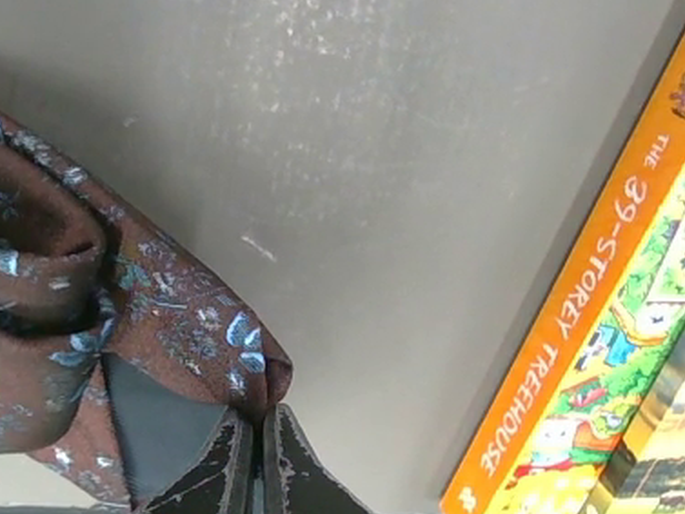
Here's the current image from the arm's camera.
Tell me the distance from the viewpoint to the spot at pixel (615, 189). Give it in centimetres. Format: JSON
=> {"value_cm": 18.7}
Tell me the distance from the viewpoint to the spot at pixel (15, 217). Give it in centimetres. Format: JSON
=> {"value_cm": 13.4}
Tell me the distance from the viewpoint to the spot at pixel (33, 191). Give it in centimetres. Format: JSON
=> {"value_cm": 13.3}
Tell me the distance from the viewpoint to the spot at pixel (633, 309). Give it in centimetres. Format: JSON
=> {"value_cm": 18.5}
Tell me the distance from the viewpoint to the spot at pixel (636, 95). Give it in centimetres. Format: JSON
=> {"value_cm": 18.2}
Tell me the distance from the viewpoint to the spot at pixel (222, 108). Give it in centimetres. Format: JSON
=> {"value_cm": 15.5}
